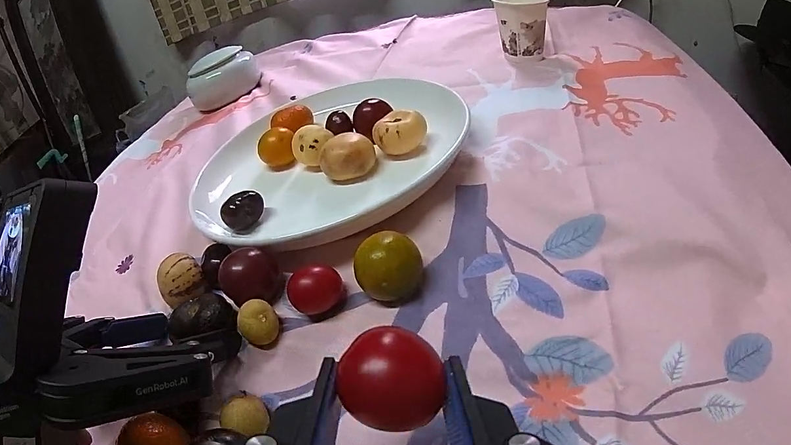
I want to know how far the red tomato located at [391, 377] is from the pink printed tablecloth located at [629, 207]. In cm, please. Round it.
21
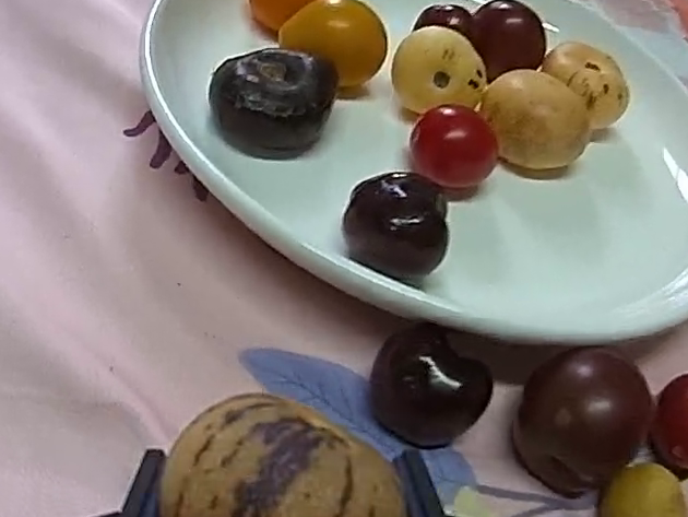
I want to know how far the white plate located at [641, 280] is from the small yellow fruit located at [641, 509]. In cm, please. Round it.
10
